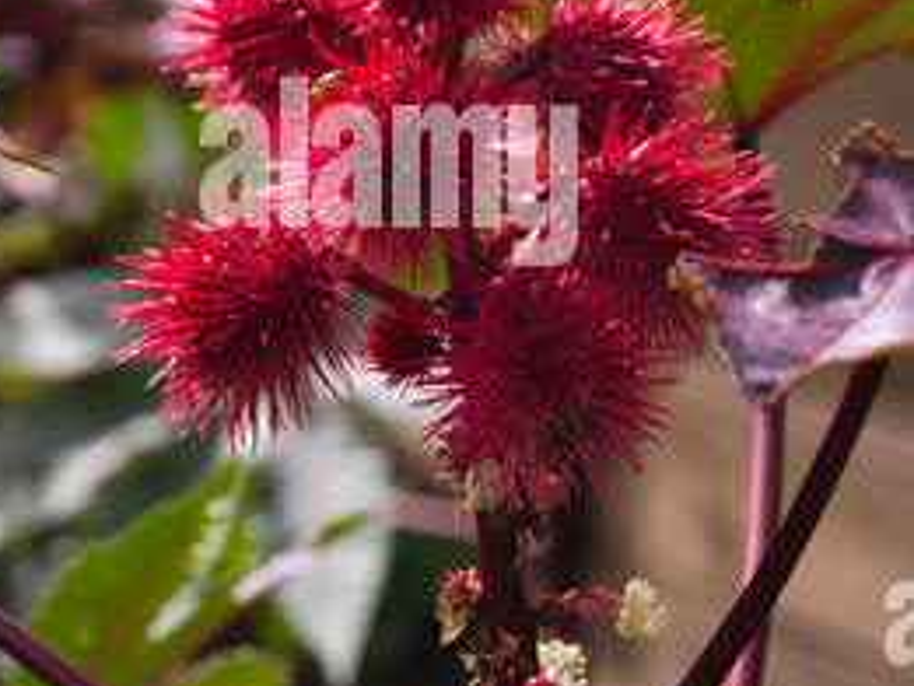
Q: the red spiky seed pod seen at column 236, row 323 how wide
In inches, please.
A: 1
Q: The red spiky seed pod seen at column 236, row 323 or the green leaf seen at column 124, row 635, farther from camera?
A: green leaf
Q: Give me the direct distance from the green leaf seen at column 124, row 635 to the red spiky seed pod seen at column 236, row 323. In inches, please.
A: 3
